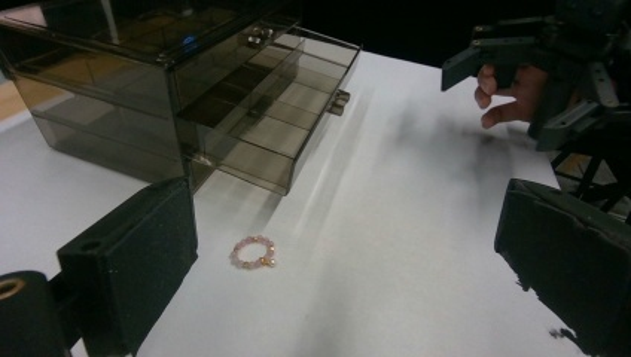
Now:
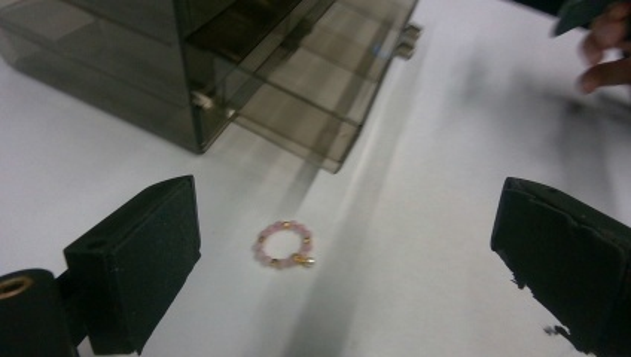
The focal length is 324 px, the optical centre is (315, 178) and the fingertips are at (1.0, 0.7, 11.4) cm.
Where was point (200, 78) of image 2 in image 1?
[188, 140]
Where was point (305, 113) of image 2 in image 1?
[271, 160]
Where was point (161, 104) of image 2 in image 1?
[161, 161]
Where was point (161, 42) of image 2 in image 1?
[161, 118]
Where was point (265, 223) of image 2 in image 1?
[239, 238]
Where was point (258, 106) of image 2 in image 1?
[235, 158]
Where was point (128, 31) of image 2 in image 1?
[139, 113]
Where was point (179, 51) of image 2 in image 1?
[172, 122]
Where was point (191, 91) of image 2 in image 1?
[182, 149]
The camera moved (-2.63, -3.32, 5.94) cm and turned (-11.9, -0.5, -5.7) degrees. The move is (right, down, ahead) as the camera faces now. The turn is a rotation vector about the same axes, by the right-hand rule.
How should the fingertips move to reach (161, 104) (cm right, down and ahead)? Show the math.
Match in image 1: (161, 161)
Lens distortion: small
With the camera's turn undone = (161, 161) rotated by (11.9, 0.5, 5.7) degrees = (165, 76)
Parallax in y = 76 - 104 = -28 px
Pixels from centre = 76 - 178 = -102 px
Depth = (focal length × move down - pixels from centre × move ahead) / parallax = (324 × (-3.32) - (-102) × 5.94) / (-28) = (-1075.68 - (-605.88)) / (-28) = -469.8 / (-28) = 16.8 cm
Right of the camera = (x - centre x) × depth / focal length = (161 - 315) × 16.8 / 324 = -8.0 cm
Down from the camera = (y - centre y) × depth / focal length = (104 - 178) × 16.8 / 324 = -3.8 cm
Offset = (right, down, depth) - fingertips = (-8.0, -3.8, 16.8) - (1.0, 0.7, 11.4) = (-9.0, -4.5, 5.4) cm
Between the fingers? no
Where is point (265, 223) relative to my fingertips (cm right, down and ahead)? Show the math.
Match in image 1: (239, 238)
Lens distortion: small
With the camera's turn undone = (239, 238) rotated by (11.9, 0.5, 5.7) degrees = (241, 163)
Parallax in y = 163 - 223 = -60 px
Pixels from centre = 163 - 178 = -15 px
Depth = (focal length × move down - pixels from centre × move ahead) / parallax = (324 × (-3.32) - (-15) × 5.94) / (-60) = (-1075.68 - (-89.1)) / (-60) = -986.58 / (-60) = 16.4 cm
Right of the camera = (x - centre x) × depth / focal length = (265 - 315) × 16.4 / 324 = -2.5 cm
Down from the camera = (y - centre y) × depth / focal length = (223 - 178) × 16.4 / 324 = 2.3 cm
Offset = (right, down, depth) - fingertips = (-2.5, 2.3, 16.4) - (1.0, 0.7, 11.4) = (-3.5, 1.6, 5.0) cm
Between the fingers? no
